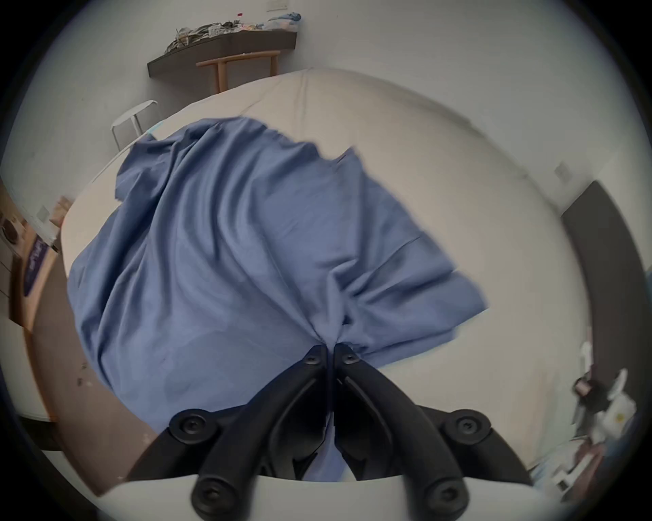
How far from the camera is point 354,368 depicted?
0.267 ft

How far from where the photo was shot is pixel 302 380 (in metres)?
0.072

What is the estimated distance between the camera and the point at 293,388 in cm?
6.6

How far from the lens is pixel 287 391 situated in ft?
0.208

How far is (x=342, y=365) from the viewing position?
0.085 metres

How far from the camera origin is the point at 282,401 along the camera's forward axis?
2.25 inches

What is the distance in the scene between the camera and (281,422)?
47 mm

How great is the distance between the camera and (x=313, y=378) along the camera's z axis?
3.01 inches

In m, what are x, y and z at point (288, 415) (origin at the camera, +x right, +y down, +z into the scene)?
(-0.013, 0.055, 0.053)

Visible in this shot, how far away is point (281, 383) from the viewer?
0.069 metres
